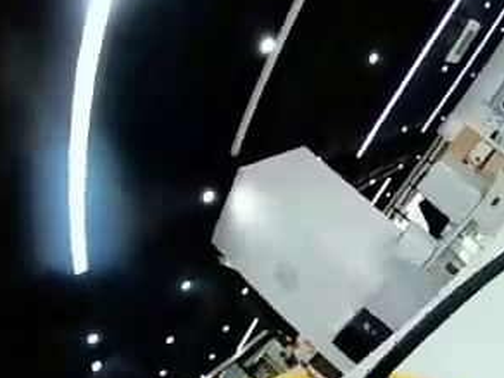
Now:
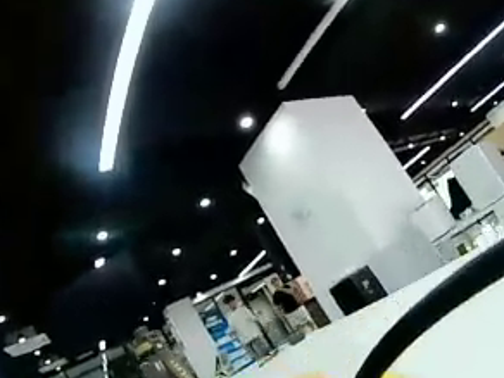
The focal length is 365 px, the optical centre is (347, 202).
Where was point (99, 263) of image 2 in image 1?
[96, 366]
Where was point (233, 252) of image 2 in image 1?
[226, 328]
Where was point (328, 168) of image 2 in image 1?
[300, 222]
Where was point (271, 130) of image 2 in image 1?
[235, 198]
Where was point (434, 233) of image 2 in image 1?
[421, 259]
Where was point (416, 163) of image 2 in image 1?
[382, 196]
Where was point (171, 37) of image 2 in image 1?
[116, 128]
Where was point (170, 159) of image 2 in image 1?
[141, 249]
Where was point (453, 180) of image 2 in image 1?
[424, 202]
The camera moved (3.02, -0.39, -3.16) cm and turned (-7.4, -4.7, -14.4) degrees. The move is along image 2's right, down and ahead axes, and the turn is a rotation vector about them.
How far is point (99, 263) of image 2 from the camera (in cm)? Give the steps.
Match in image 1: (96, 366)
Lens distortion: too large to triangulate
Depth ≈ 380.1 cm
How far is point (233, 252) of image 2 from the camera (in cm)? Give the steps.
Match in image 1: (226, 328)
Lens distortion: too large to triangulate
Depth ≈ 514.1 cm
